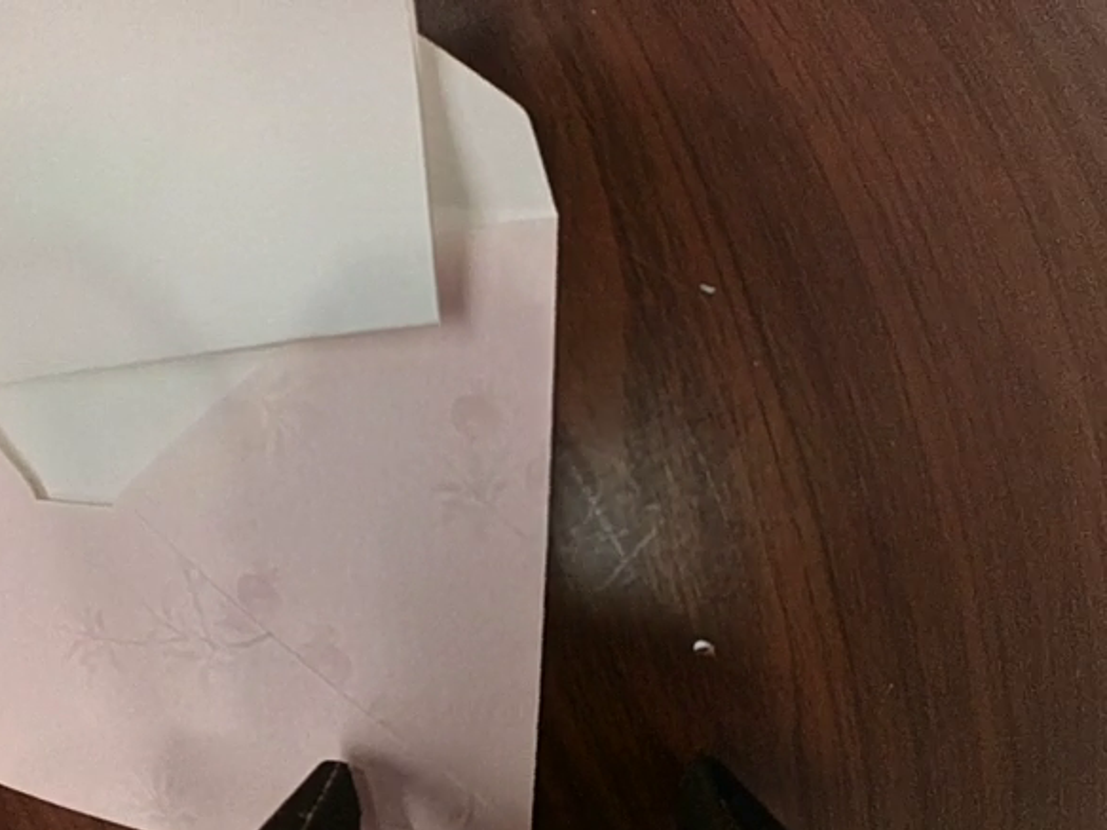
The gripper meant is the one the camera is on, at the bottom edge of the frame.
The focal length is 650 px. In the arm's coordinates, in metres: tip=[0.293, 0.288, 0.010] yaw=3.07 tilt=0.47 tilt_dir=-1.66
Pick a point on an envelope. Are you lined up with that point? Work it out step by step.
Envelope: pixel (306, 578)
Spot straight below the gripper: (518, 792)
Offset right in the picture: about -0.032 m
Offset up in the picture: about 0.036 m
Picture right, in the arm's axes = (cos(yaw), sin(yaw)) = (cos(3.07), sin(3.07)) = (-0.997, 0.072)
Picture up, in the arm's axes = (-sin(yaw), cos(yaw)) = (-0.072, -0.997)
Move = offset right * picture right + offset up * picture up = -0.032 * (-0.997, 0.072) + 0.036 * (-0.072, -0.997) = (0.029, -0.038) m
Goal = tip + move = (0.293, 0.288) + (0.029, -0.038) = (0.322, 0.250) m
Distance to move = sqrt(0.029^2 + (-0.038)^2) = 0.048 m
Lined up (within 0.02 m)? 0.048 >= 0.02, so no
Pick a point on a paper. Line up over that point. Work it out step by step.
Paper: pixel (133, 181)
Spot straight below the gripper: (518, 792)
Offset right in the picture: about -0.057 m
Offset up in the picture: about 0.096 m
Picture right, in the arm's axes = (cos(yaw), sin(yaw)) = (cos(3.07), sin(3.07)) = (-0.997, 0.072)
Picture up, in the arm's axes = (-sin(yaw), cos(yaw)) = (-0.072, -0.997)
Move = offset right * picture right + offset up * picture up = -0.057 * (-0.997, 0.072) + 0.096 * (-0.072, -0.997) = (0.050, -0.100) m
Goal = tip + move = (0.293, 0.288) + (0.050, -0.100) = (0.343, 0.188) m
Distance to move = sqrt(0.050^2 + (-0.100)^2) = 0.112 m
Lined up already (within 0.02 m)? 0.112 >= 0.02, so no
